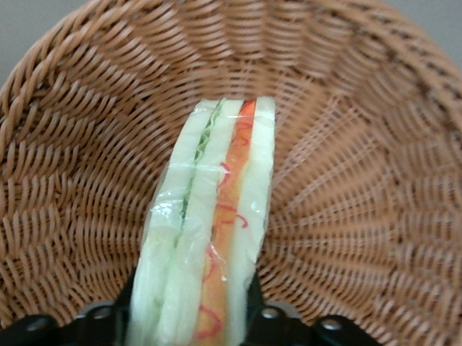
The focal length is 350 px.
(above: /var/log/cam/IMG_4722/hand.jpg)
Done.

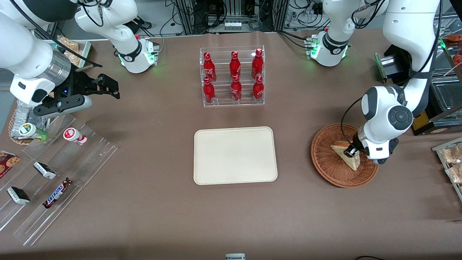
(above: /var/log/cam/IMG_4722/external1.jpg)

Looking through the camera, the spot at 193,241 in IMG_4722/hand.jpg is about 137 millimetres away.
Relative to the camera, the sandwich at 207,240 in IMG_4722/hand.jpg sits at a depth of 138 millimetres.
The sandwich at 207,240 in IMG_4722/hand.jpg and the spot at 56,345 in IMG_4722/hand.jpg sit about 61 millimetres from each other.
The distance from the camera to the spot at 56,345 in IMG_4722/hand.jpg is 106 millimetres.
